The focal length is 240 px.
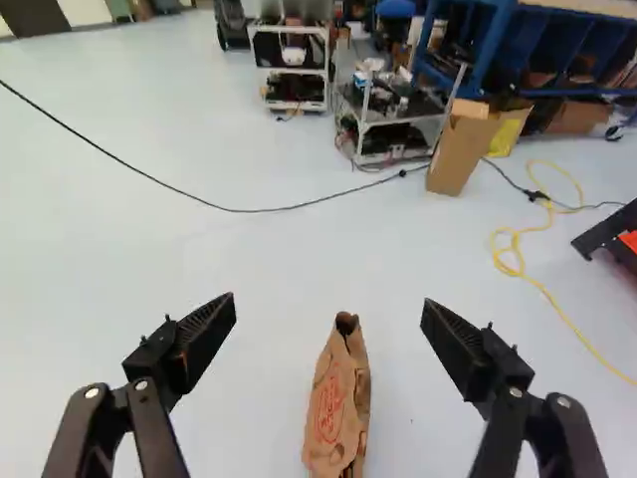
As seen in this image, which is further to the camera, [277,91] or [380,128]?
[277,91]

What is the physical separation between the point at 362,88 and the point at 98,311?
5.870ft

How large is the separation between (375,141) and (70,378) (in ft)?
5.85

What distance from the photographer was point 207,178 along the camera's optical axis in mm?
1456

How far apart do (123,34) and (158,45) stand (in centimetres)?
111.5

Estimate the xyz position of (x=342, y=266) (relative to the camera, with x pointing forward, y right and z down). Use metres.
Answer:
(1.106, 0.074, 0.079)

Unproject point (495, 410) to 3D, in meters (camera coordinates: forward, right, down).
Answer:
(0.097, 0.070, 0.067)

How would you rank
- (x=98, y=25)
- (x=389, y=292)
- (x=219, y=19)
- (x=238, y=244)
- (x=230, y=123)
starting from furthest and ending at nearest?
(x=98, y=25) > (x=219, y=19) > (x=230, y=123) > (x=238, y=244) > (x=389, y=292)

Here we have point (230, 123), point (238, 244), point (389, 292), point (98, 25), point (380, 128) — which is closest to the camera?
point (389, 292)

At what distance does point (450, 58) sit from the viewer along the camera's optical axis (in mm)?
1548

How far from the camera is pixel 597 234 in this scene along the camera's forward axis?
1136mm

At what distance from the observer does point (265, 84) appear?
79.10 inches

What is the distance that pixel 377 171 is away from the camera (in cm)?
154.4

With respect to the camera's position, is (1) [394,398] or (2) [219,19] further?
(2) [219,19]

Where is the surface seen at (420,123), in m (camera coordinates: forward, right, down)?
(1.634, 0.648, -0.870)

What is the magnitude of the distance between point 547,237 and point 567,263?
0.17 metres

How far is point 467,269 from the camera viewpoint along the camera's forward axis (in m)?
1.12

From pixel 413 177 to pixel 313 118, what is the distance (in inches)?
40.01

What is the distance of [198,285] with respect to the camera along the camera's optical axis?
1.03 m

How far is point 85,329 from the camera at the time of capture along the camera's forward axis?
0.90m

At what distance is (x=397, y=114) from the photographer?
137.4 cm

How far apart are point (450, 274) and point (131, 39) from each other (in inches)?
205.99

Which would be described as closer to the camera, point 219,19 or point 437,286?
point 437,286
